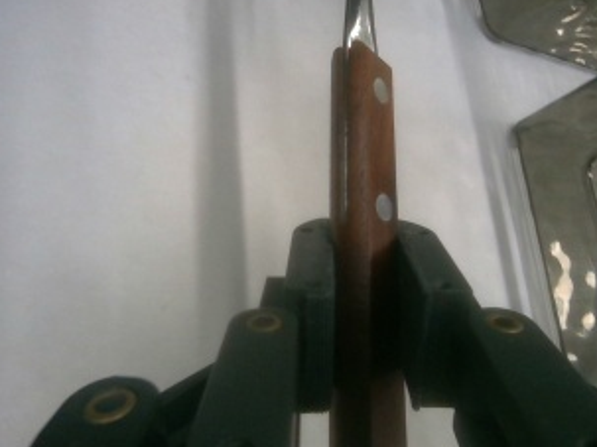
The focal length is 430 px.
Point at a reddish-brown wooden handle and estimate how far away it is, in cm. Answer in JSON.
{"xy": [367, 432], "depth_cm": 7.1}
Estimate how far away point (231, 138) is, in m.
0.143
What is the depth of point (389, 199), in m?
0.083
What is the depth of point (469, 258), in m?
0.179
